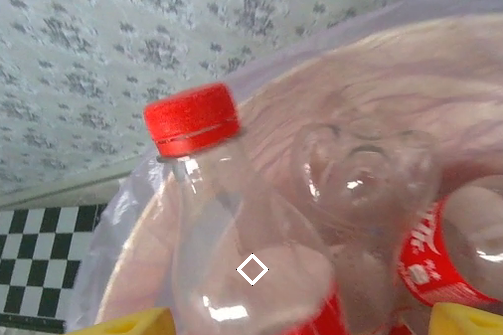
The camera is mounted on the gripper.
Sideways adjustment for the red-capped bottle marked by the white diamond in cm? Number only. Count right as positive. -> -1.7
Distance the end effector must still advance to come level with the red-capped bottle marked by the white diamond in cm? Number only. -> 4.0
